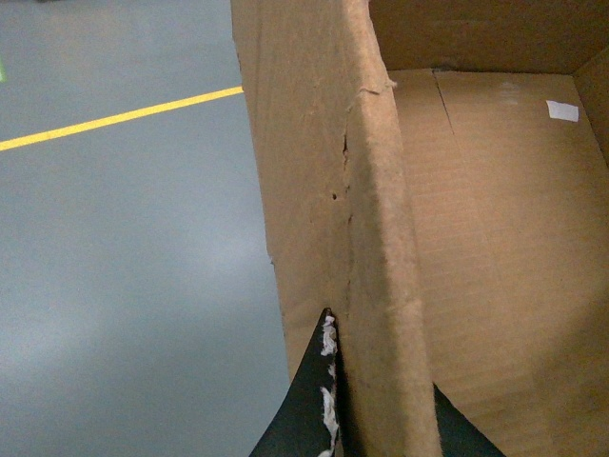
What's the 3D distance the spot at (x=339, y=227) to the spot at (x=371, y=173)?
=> The straight-line distance between the spot at (x=339, y=227) and the spot at (x=371, y=173) is 0.020 m.
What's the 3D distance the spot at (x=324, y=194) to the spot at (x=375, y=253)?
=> The straight-line distance between the spot at (x=324, y=194) and the spot at (x=375, y=253) is 0.028 m.
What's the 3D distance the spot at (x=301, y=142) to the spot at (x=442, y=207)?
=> The straight-line distance between the spot at (x=301, y=142) and the spot at (x=442, y=207) is 0.199 m.
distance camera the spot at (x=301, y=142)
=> The spot at (x=301, y=142) lies at roughly 0.098 m from the camera.
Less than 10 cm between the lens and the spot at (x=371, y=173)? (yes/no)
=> Yes.
